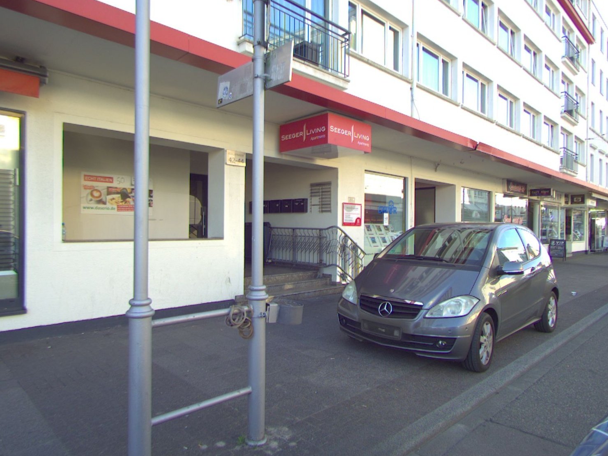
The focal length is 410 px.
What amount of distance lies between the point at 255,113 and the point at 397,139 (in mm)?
7220

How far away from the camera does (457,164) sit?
526 inches

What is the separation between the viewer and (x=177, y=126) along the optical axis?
626 cm

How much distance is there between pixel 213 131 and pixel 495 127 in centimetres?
1248

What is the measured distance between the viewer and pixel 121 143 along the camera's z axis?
759 cm

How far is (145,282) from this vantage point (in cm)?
592

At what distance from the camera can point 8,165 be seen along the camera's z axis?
15.9ft

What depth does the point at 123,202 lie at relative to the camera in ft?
25.0

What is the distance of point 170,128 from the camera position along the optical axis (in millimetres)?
6148

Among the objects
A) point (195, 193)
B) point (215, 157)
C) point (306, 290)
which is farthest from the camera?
point (195, 193)

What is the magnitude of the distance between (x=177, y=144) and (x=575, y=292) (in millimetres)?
9638

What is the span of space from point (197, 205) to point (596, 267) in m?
15.7

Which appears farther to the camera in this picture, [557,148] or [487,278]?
[557,148]

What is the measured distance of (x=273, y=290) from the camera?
7981mm

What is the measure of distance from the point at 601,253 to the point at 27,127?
29.4 m

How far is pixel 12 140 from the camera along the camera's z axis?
4834 mm

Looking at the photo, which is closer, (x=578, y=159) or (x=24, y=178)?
(x=24, y=178)

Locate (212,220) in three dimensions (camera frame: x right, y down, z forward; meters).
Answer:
(-1.64, -0.12, 7.18)

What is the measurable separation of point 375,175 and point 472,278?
776 cm

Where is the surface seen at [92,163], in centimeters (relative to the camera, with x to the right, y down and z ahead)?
(-387, -115, 724)

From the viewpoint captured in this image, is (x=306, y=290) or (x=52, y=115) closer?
(x=52, y=115)

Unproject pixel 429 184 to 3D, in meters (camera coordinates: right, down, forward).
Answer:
(4.24, -1.42, 14.14)

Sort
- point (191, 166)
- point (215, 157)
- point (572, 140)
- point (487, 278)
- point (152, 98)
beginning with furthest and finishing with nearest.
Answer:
point (572, 140) → point (191, 166) → point (215, 157) → point (487, 278) → point (152, 98)
